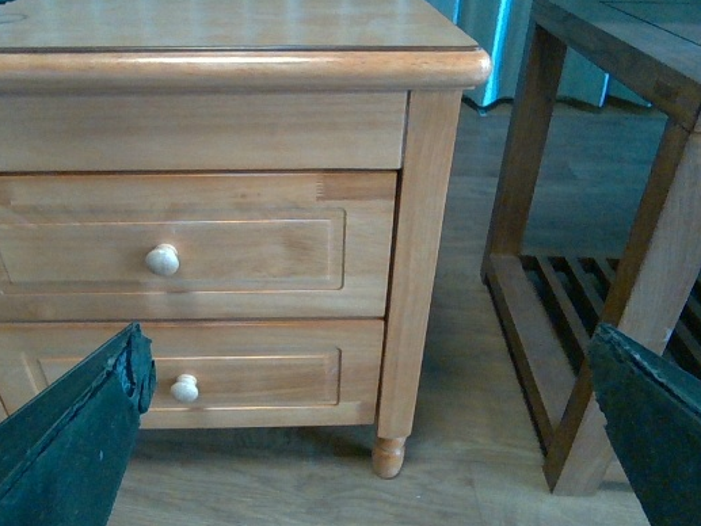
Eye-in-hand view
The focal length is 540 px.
the drawer seen at (38,248) L/R of the jaws: Left.
the pale knob seen at (163,262) L/R of the jaws: Left.
the pale knob seen at (163,262) forward offset from fingertips along the approach axis: 27.2cm.
the drawer seen at (38,248) observed depth: 43.7cm.
